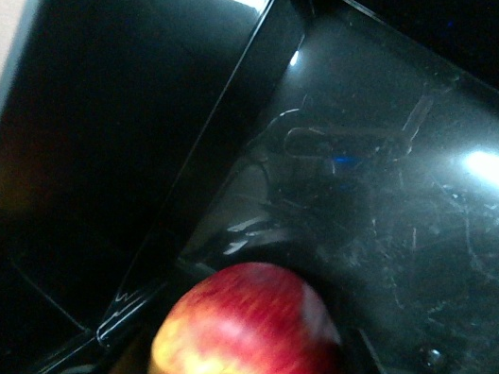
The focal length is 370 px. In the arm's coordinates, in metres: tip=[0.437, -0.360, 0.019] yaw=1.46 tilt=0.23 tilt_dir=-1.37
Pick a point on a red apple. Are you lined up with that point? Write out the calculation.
Red apple: at (246, 351)
Going straight down, the gripper lands at: (244, 352)
Error right in the image ~ 0.012 m
Error up in the image ~ 0.024 m
Image right, in the arm's axes = (cos(yaw), sin(yaw)) = (cos(1.46), sin(1.46)) = (0.111, 0.994)
Image up, in the arm's axes = (-sin(yaw), cos(yaw)) = (-0.994, 0.111)
Move = error right * image right + error up * image up = 0.012 * (0.111, 0.994) + 0.024 * (-0.994, 0.111) = (-0.023, 0.015) m
Target = tip + move = (0.437, -0.360) + (-0.023, 0.015) = (0.414, -0.345) m
Distance to move = sqrt((-0.023)**2 + 0.015**2) = 0.027 m
Lined up (within 0.02 m)? 0.027 >= 0.02, so no
